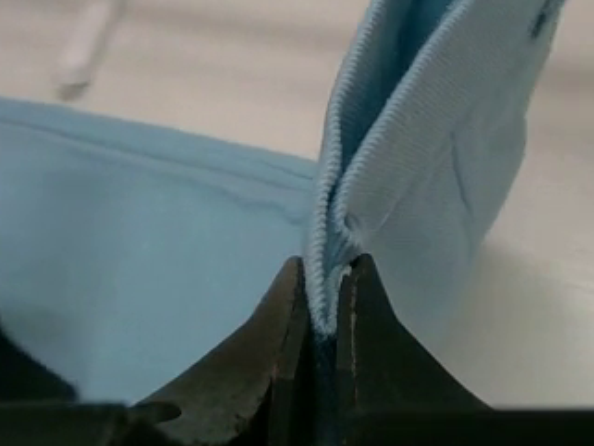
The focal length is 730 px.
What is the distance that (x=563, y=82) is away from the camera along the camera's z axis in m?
0.487

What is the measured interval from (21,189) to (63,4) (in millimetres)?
199

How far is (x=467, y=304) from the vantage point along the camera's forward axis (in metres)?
0.460

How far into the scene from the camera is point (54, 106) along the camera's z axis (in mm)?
658

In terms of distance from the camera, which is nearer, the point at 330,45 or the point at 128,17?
the point at 330,45

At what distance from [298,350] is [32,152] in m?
0.606

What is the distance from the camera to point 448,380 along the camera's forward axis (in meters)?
0.081

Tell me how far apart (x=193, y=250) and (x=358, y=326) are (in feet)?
1.496

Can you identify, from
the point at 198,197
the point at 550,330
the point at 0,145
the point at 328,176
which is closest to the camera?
the point at 328,176

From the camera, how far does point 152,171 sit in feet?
1.939

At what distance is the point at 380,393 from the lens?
7.9cm

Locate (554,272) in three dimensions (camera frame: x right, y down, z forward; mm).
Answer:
(160, 31, 444)

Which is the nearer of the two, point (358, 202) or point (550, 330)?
point (358, 202)

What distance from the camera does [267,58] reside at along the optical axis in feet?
1.954

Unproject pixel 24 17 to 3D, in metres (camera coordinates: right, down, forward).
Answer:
(-0.268, -0.204, 0.734)

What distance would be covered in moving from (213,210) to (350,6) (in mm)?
198

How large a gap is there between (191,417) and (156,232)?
0.505m

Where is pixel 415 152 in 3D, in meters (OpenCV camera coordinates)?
(0.023, -0.014, 0.141)

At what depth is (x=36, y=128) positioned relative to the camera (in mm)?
657

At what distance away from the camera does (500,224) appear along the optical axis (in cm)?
46.9

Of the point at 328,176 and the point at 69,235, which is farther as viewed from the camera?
the point at 69,235

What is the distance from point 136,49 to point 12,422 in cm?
65.6

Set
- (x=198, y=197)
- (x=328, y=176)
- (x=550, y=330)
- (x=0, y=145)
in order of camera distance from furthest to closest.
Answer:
(x=0, y=145) → (x=198, y=197) → (x=550, y=330) → (x=328, y=176)
